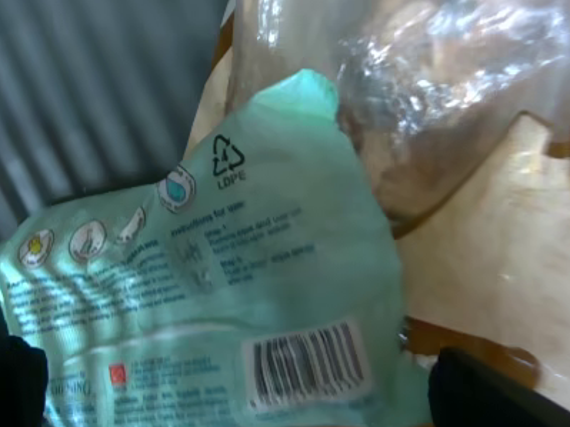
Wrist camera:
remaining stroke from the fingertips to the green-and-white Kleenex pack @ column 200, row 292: 0.022 m
